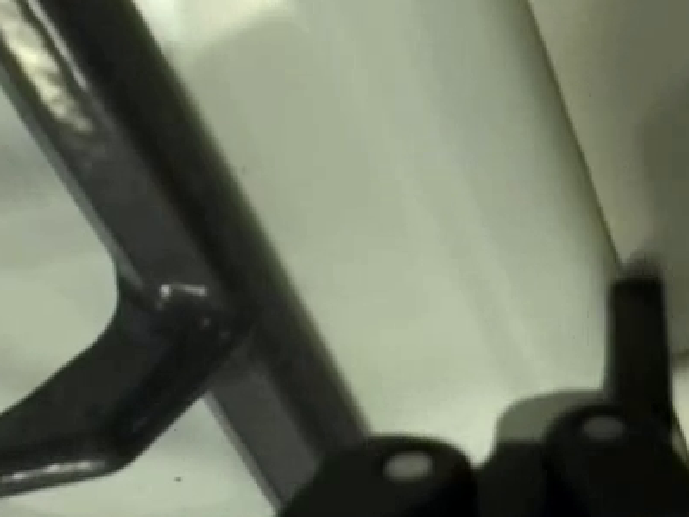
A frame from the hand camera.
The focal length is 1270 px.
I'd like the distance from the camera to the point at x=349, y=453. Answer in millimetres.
Roughly 122 mm from the viewpoint.
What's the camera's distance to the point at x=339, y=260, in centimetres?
It's about 17.1 cm away.
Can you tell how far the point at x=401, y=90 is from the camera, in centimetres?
It's about 15.3 cm away.
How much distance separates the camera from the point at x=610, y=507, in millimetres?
It's about 109 mm away.
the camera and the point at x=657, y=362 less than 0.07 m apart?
No
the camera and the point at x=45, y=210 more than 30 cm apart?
No
